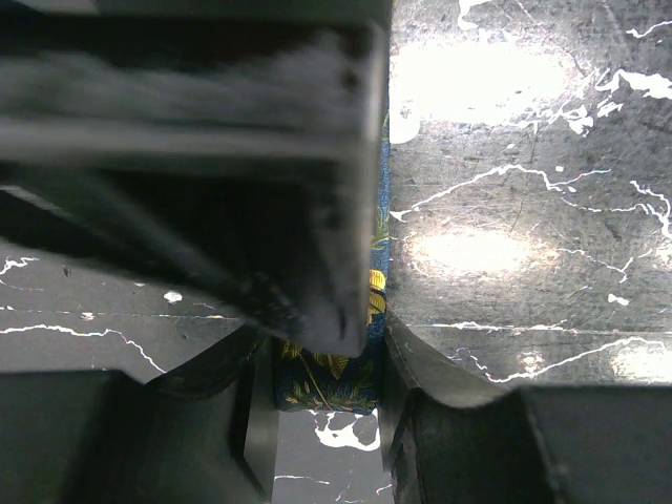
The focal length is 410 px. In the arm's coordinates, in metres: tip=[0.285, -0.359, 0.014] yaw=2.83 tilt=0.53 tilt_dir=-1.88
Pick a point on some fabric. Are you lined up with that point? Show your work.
Fabric: at (311, 380)
Where the gripper would land: (332, 308)
Gap right in the image: about -0.006 m
Gap up in the image: about -0.005 m
Image right, in the arm's axes = (cos(yaw), sin(yaw)) = (cos(2.83), sin(2.83)) = (-0.952, 0.307)
Image up, in the arm's axes = (-sin(yaw), cos(yaw)) = (-0.307, -0.952)
Move = gap right * image right + gap up * image up = -0.006 * (-0.952, 0.307) + (-0.005) * (-0.307, -0.952) = (0.007, 0.003) m
New position = tip + move = (0.285, -0.359) + (0.007, 0.003) = (0.292, -0.356) m
Length of the move = sqrt(0.007^2 + 0.003^2) = 0.008 m
Lined up (within 0.02 m)? 0.008 < 0.02, so yes
